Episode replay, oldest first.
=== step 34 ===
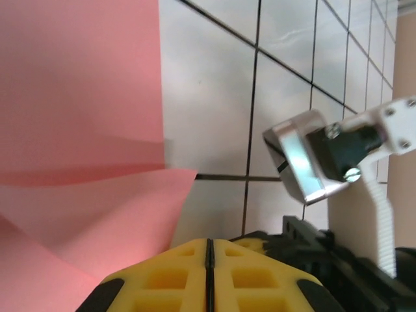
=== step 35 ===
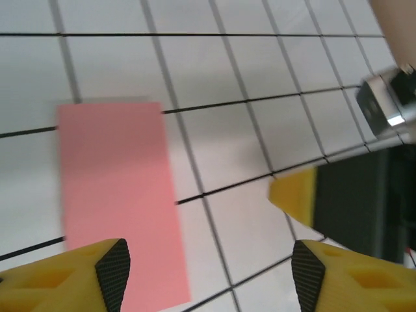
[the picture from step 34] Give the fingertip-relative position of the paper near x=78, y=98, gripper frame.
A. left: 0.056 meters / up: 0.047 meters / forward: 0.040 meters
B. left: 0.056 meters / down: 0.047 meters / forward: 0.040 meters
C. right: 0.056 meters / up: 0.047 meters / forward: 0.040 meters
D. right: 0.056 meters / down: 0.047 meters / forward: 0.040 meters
A
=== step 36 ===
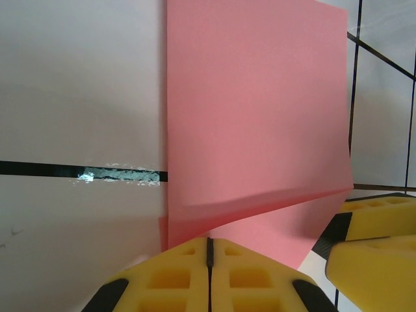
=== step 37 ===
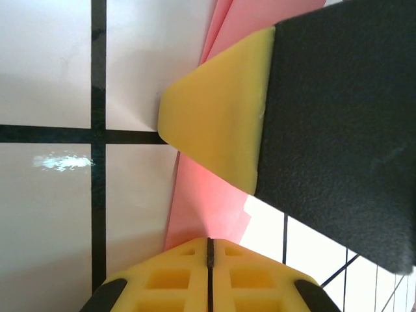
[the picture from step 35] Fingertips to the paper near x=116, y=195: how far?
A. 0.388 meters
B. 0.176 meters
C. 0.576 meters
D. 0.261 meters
B
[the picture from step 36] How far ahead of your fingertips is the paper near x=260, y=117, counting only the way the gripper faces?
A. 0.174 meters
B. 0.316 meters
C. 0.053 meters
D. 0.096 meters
C
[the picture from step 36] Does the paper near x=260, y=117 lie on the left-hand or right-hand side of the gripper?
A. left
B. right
B
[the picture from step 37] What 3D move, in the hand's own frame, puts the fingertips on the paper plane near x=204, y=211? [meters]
left: 0.002 meters / up: 0.011 meters / forward: 0.009 meters
